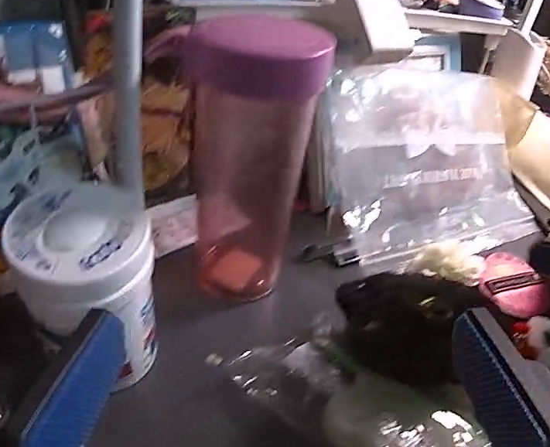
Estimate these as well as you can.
Q1. Let me know the depth of point [13, 185].
a. 0.399 m b. 0.708 m c. 0.225 m
A1. c.

Q2. How far away does point [21, 109] sit from the point where this was shot?
a. 0.463 m b. 0.226 m
A2. b.

Q3. Ranking point [326, 8] and point [236, 211] by distance from the camera, which comes out farther?
a. point [326, 8] b. point [236, 211]
A3. a.

